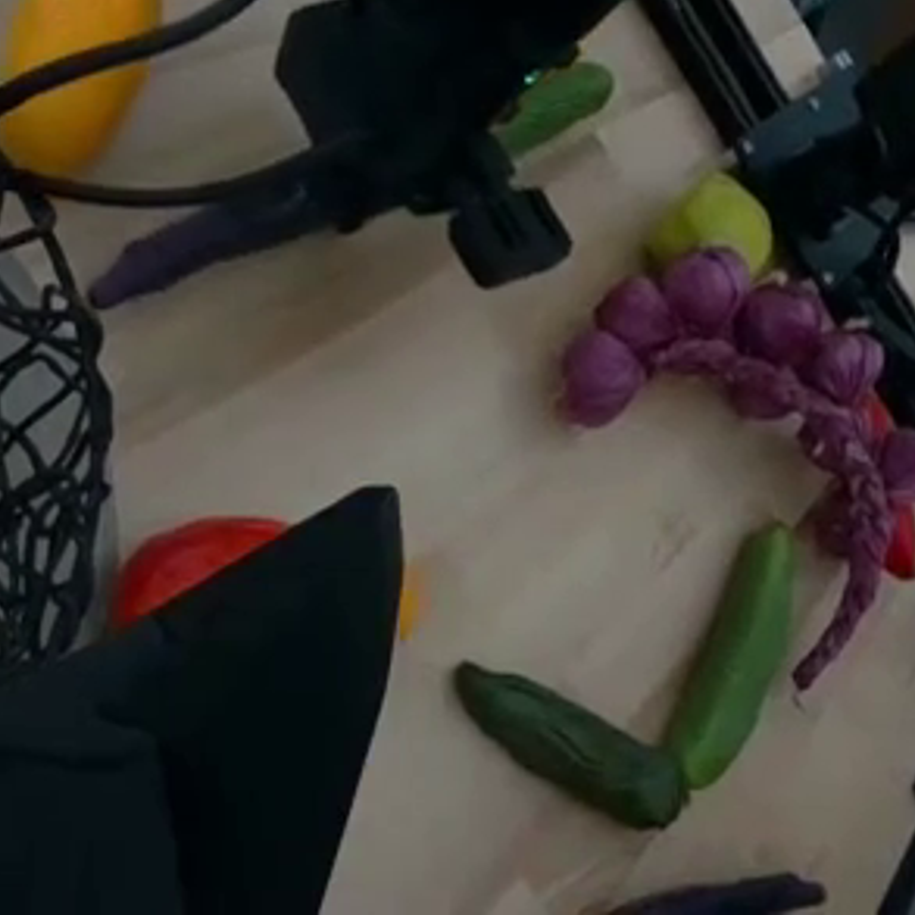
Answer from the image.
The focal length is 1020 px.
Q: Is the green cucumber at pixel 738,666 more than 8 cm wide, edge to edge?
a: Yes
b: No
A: b: No
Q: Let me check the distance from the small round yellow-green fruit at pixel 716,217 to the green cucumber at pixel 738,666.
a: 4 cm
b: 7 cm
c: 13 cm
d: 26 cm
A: d: 26 cm
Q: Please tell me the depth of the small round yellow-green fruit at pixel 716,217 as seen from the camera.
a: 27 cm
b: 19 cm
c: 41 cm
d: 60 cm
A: d: 60 cm
